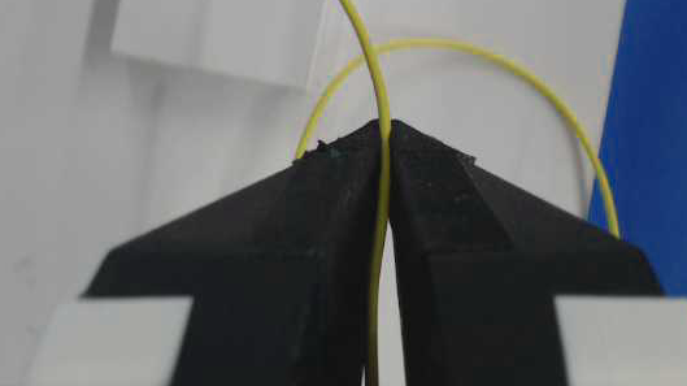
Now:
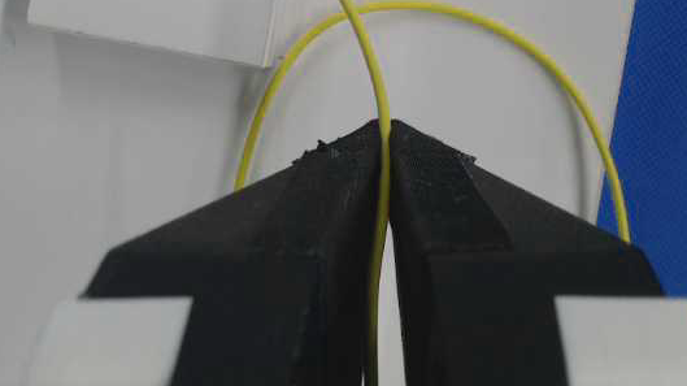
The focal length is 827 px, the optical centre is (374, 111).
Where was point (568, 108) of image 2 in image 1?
[565, 131]
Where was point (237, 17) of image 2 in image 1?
[286, 49]
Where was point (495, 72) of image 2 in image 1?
[502, 99]
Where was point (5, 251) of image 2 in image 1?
[80, 247]
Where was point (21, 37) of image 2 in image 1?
[100, 62]
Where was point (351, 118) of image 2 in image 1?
hidden
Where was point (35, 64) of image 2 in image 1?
[111, 87]
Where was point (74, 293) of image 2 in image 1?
hidden
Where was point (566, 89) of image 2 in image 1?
[563, 114]
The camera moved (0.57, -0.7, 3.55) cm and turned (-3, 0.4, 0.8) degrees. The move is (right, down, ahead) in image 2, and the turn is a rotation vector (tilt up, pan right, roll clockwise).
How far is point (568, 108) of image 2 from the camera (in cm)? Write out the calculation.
Same point in image 1: (565, 131)
Lens distortion: small
With the camera's turn undone = (565, 131) rotated by (3, -0.4, -0.8) degrees = (559, 85)
Parallax in y = 85 − 108 = -23 px
Pixels from centre = 85 − 111 = -26 px
Depth = (focal length × move down − pixels from centre × move ahead) / parallax = (827 × (-0.7) − (-26) × 3.55) / (-23) = (-578.9 − (-92.3)) / (-23) = -486.6 / (-23) = 21.2 cm
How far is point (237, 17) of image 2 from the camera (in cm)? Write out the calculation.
Same point in image 1: (286, 49)
Lens distortion: small
With the camera's turn undone = (286, 49) rotated by (3, -0.4, -0.8) degrees = (279, 6)
Parallax in x = 279 − 237 = 42 px
Pixels from centre = 279 − 374 = -95 px
Depth = (focal length × move right − pixels from centre × move ahead) / parallax = (827 × 0.57 − (-95) × 3.55) / 42 = (471.39 − (-337.25)) / 42 = 808.64 / 42 = 19.3 cm
